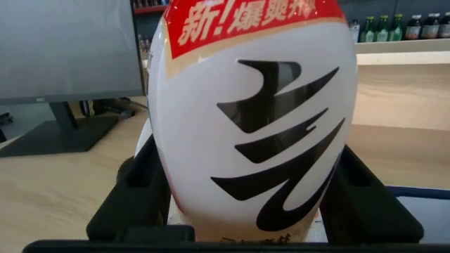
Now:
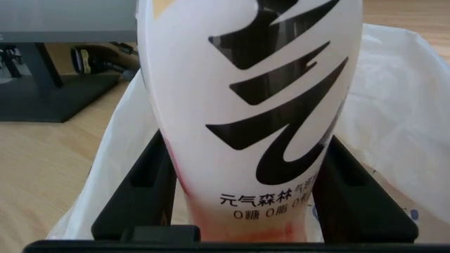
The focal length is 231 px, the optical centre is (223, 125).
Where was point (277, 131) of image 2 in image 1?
moved
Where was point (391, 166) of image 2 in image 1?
hidden
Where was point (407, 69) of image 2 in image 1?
hidden
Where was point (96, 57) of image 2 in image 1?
[98, 104]
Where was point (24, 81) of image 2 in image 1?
[48, 125]
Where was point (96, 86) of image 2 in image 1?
[103, 126]
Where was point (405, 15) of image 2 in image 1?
hidden
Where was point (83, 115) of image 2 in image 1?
[98, 146]
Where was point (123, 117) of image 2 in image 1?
[141, 142]
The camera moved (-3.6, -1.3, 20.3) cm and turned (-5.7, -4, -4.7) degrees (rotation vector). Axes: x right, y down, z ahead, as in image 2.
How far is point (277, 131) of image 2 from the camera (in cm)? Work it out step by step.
Match in image 1: it moved, so can't triangulate
Depth by eye ≈ 6.2 cm
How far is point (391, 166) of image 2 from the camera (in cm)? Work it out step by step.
Match in image 1: hidden, so can't triangulate
Depth by eye ≈ 18.1 cm
